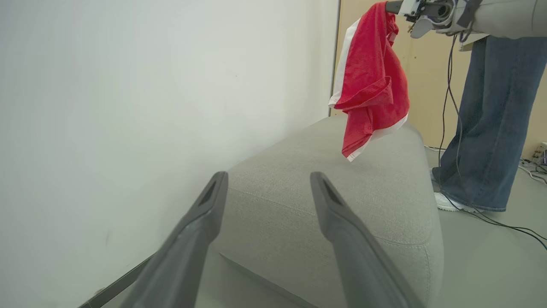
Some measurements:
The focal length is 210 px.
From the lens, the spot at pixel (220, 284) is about 62.5 cm away.
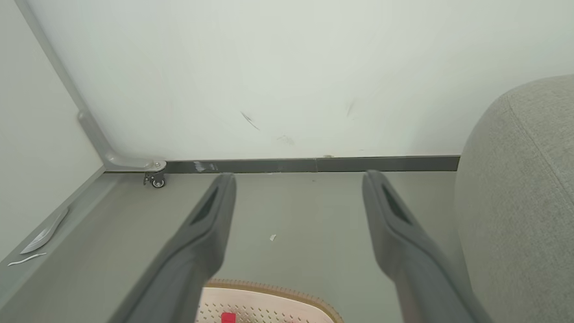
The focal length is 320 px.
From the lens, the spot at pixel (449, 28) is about 59.2 cm away.
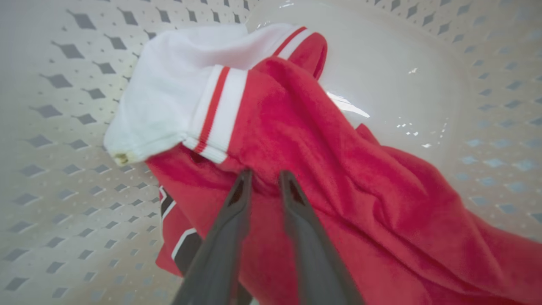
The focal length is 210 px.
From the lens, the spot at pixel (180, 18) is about 11.3 cm away.
